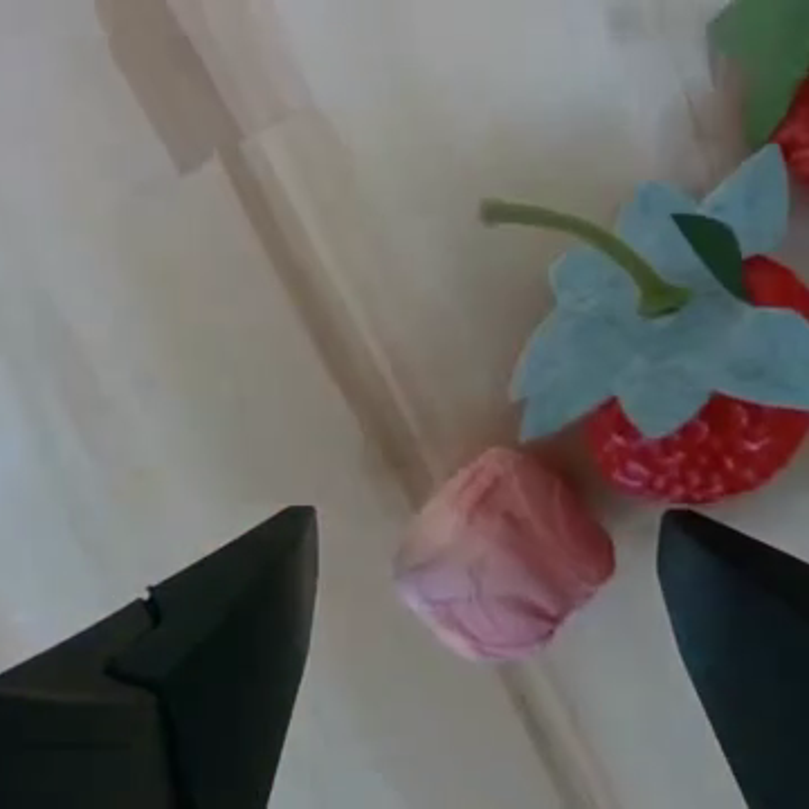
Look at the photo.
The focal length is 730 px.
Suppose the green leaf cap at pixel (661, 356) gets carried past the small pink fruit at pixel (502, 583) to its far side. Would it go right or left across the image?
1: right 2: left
2
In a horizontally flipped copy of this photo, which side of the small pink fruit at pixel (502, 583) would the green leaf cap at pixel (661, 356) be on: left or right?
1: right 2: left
2
